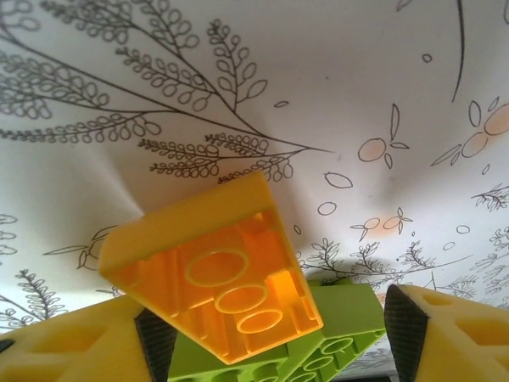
[request] Someone ordered these by distance from the lens, farthest first: the orange studded brick @ (212, 272), then the green studded brick @ (339, 318). Is that wrong or correct?
[reply] wrong
[request] Nudging the green studded brick @ (339, 318) so it sits further from the image's vertical centre line means moving it which way, right or left?
[reply] right
[request] If a point cloud filter discards everything beyond a cutoff distance, which of the orange studded brick @ (212, 272) or the green studded brick @ (339, 318) could survive while the other is cut?
[reply] the orange studded brick
[request] Sweeping the green studded brick @ (339, 318) closer to the orange studded brick @ (212, 272): fingers go on which side of the green studded brick @ (339, 318), right or left, in the camera view?
[reply] right
